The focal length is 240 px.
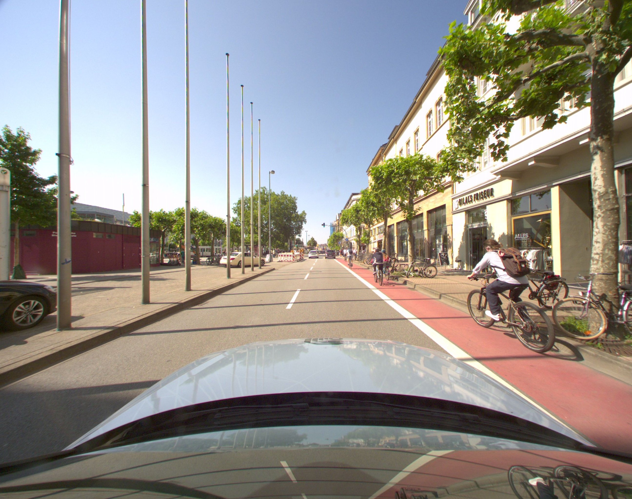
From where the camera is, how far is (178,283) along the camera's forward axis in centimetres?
1084

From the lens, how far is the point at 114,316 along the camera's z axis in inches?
201

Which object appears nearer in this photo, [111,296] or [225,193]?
[111,296]

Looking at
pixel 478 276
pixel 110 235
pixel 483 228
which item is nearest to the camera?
pixel 478 276

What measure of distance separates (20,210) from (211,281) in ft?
29.4

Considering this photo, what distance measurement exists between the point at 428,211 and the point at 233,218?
50.6 metres

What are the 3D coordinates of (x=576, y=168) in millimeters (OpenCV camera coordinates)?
(9327, -2863, 8605)

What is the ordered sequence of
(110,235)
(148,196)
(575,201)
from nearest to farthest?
(148,196) → (575,201) → (110,235)

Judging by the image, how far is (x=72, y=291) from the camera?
446 centimetres

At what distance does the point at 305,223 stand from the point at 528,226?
54150mm

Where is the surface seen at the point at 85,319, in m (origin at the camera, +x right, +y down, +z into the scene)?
(-4.89, 1.46, 4.92)

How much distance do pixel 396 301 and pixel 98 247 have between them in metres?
19.2

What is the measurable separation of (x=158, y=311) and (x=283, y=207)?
57.3 metres

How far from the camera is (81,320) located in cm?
484

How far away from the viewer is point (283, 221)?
6039 cm

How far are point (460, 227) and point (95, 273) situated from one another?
23.1 meters

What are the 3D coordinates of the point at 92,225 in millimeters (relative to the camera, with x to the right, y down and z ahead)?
(-14831, -1476, 15352)

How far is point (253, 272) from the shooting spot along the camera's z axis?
15266 mm

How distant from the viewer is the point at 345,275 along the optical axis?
13693 millimetres

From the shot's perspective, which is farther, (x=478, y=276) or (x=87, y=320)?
(x=87, y=320)

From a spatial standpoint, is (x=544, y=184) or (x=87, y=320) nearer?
(x=87, y=320)

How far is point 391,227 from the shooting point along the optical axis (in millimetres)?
31781

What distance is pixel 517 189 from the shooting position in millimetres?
11223
